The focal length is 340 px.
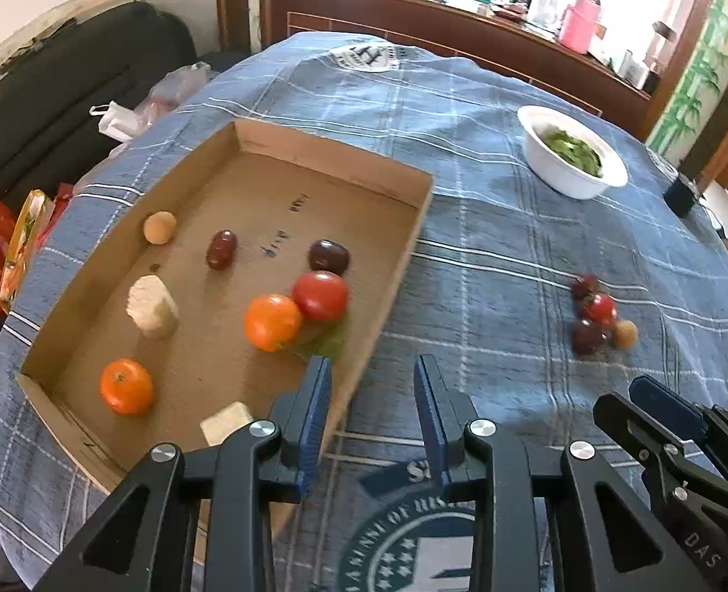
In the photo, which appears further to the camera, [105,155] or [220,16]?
[220,16]

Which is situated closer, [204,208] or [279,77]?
[204,208]

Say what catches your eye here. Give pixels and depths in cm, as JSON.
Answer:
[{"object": "cardboard tray", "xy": [377, 270], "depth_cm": 24.4}, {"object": "red tomato", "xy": [320, 296], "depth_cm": 19.9}]

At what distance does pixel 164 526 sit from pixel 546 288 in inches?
11.27

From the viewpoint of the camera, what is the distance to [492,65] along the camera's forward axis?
2.071 ft

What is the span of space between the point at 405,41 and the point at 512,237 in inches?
28.59

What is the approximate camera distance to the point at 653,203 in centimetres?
35.6

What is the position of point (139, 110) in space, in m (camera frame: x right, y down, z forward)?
(-0.603, -0.478, 0.643)

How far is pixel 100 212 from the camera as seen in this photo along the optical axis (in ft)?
0.772

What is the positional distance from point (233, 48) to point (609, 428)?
5.105 feet

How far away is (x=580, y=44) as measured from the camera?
19.28 inches

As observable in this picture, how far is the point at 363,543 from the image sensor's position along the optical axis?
15.3 cm

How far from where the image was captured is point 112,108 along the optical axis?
0.610 meters

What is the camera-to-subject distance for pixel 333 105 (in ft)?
1.198

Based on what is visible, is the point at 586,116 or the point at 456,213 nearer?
the point at 456,213

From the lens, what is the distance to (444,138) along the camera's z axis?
343 mm

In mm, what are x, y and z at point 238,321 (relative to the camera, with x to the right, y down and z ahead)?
(-83, 18, 213)

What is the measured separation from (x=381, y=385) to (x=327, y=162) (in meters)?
0.195
